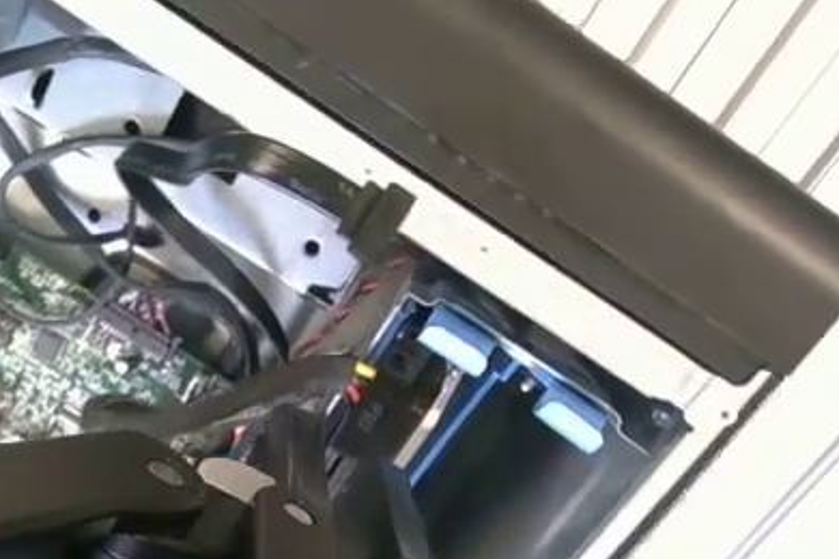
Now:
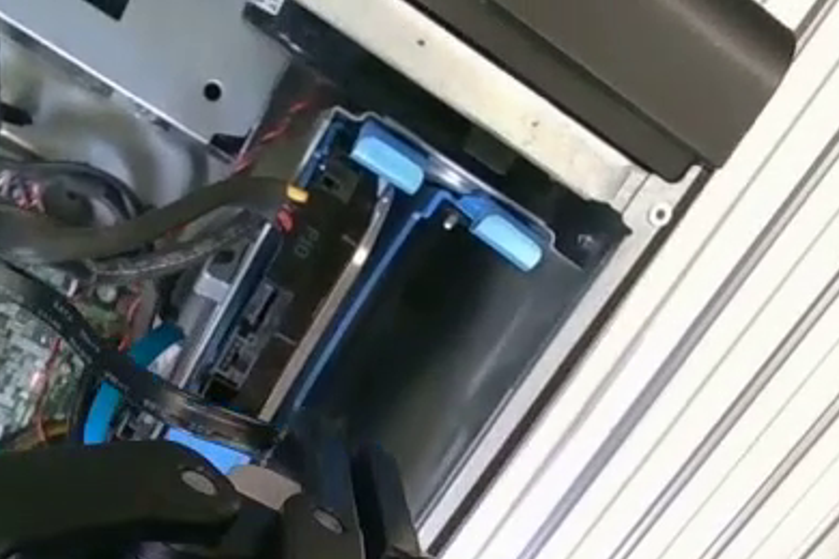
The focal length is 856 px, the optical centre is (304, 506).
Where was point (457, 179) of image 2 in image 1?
[525, 358]
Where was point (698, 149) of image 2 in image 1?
[764, 357]
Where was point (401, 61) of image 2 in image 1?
[463, 264]
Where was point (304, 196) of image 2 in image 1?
[372, 372]
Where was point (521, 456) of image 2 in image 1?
out of view
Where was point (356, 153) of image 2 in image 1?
[422, 338]
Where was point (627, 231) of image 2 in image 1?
[688, 427]
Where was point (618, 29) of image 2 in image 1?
[683, 242]
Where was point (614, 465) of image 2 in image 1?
out of view
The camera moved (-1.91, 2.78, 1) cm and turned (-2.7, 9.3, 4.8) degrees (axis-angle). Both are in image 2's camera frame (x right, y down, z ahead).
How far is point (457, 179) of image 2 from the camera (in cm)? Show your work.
Same point in image 1: (525, 358)
Lens distortion: small
Without the rotation = (525, 358) rotated by (2.7, -9.3, -4.8) degrees = (369, 309)
Shift in y = 309 - 179 = 130 px
Pixels from centre = 309 - 506 = -197 px
Depth = (focal length * move down - pixels from centre * move ahead) / shift = (856 * 2.78 - (-197) * 1) / 130 = (2379.68 - (-197)) / 130 = 2576.68 / 130 = 19.8 cm
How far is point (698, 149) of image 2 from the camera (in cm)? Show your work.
Same point in image 1: (764, 357)
Lens distortion: small
Without the rotation = (764, 357) rotated by (2.7, -9.3, -4.8) degrees = (587, 296)
Shift in y = 296 - 149 = 147 px
Pixels from centre = 296 - 506 = -210 px
Depth = (focal length * move down - pixels from centre * move ahead) / shift = (856 * 2.78 - (-210) * 1) / 147 = (2379.68 - (-210)) / 147 = 2589.68 / 147 = 17.6 cm
